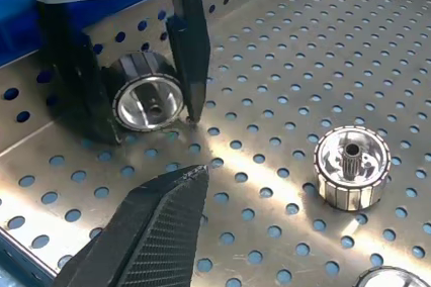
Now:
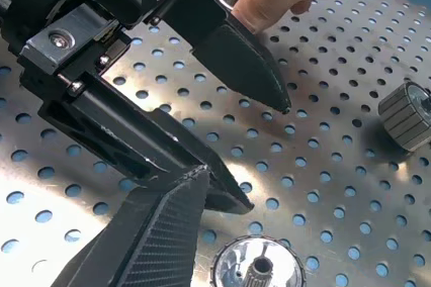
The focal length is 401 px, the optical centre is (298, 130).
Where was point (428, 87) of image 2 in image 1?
out of view
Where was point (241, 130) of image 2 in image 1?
hidden
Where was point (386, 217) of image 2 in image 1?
out of view
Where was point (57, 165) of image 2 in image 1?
hidden
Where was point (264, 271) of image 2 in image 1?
out of view
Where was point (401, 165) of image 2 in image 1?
out of view
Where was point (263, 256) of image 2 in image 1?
out of view
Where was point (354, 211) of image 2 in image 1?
out of view
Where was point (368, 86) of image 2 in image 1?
out of view
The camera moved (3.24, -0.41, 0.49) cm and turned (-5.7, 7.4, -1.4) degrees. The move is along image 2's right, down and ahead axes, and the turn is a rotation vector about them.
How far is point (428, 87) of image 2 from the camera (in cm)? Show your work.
In image 1: out of view, so can't triangulate
Estimated depth ≈ 31.2 cm
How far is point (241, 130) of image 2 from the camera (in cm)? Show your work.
In image 1: hidden, so can't triangulate
Estimated depth ≈ 22.7 cm
